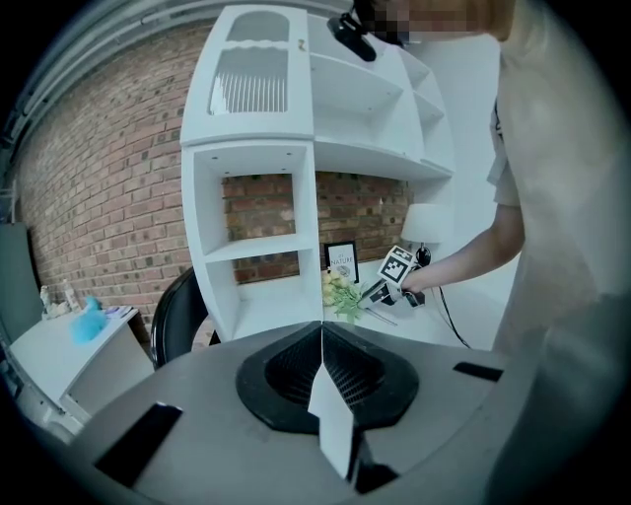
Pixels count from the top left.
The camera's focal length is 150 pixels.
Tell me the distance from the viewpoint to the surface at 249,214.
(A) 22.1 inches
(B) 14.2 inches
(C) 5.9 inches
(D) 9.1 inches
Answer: A
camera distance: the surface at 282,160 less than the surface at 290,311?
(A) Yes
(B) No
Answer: A
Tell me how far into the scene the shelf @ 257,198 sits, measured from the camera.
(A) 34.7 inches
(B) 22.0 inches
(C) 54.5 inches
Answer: B
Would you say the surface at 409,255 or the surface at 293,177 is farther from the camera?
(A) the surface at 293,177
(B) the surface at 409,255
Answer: A
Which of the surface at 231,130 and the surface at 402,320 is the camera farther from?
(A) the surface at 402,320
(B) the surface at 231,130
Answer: A
